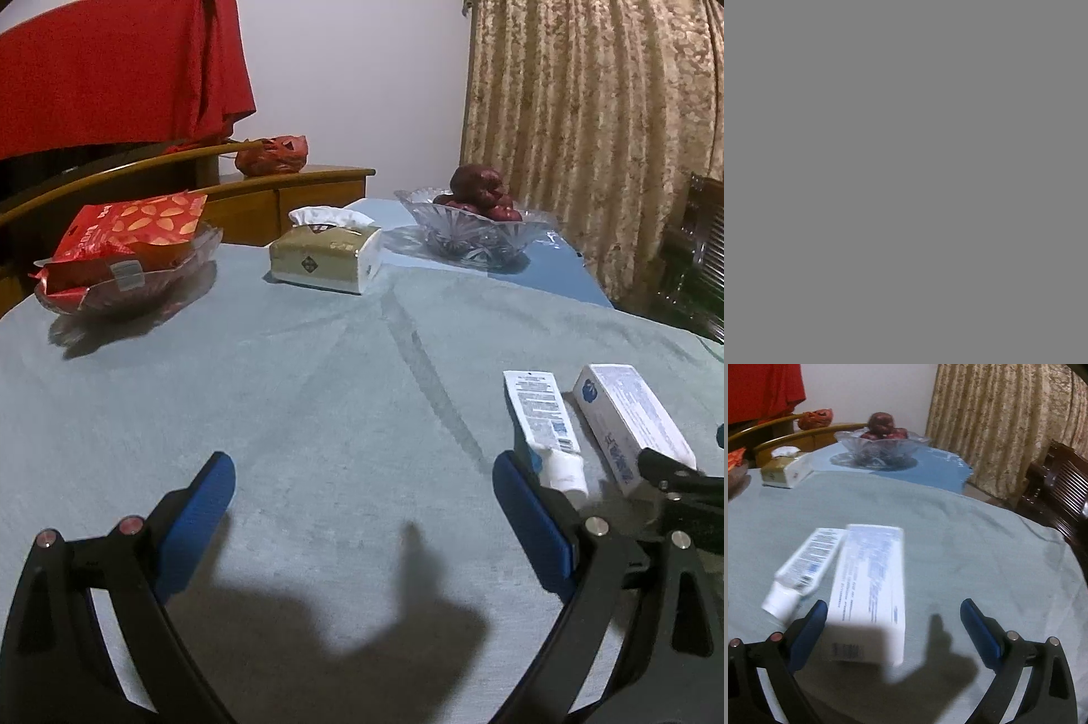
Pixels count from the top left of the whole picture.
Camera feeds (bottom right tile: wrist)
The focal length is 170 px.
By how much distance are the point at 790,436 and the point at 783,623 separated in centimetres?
109.5

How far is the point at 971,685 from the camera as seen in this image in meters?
0.097

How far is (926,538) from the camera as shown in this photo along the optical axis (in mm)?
217

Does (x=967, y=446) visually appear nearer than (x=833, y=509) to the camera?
No

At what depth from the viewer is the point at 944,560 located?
0.194 m

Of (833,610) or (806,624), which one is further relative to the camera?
(833,610)

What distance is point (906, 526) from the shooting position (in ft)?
0.759

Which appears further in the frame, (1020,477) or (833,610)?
(1020,477)

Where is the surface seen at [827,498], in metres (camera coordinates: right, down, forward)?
(-0.138, -0.080, 0.264)

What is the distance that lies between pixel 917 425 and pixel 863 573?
235.0 cm

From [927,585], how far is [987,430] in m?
2.090

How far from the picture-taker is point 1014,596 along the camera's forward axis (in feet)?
0.554

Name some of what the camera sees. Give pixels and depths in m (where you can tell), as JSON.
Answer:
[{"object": "white tube", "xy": [805, 569], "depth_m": 0.151}, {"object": "dark wooden chair", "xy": [1066, 486]}, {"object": "white carton", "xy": [869, 588], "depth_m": 0.154}, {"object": "grey-green tablecloth", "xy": [977, 558], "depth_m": 0.204}]

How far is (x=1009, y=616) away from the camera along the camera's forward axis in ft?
0.489

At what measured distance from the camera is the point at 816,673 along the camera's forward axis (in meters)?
0.088

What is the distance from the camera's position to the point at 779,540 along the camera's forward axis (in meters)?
0.182

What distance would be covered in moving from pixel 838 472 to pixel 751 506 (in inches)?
8.37

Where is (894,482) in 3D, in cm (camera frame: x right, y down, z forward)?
(-2.3, -11.4, 30.2)
